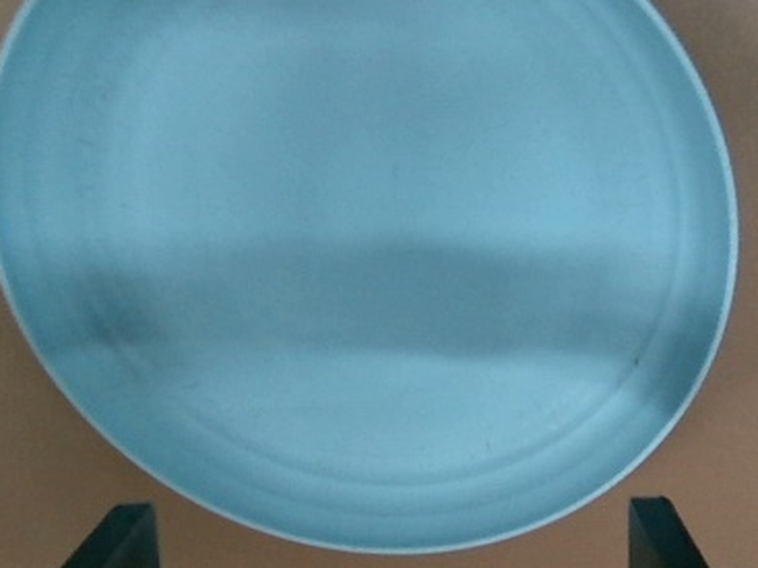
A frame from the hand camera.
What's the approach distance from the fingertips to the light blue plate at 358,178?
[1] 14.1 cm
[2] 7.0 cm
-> 2
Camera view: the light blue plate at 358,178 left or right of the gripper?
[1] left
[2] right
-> 1
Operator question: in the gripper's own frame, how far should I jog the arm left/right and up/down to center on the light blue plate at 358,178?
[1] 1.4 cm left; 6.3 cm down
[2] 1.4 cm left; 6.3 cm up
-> 2
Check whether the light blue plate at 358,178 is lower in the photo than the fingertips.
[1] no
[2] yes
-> 1
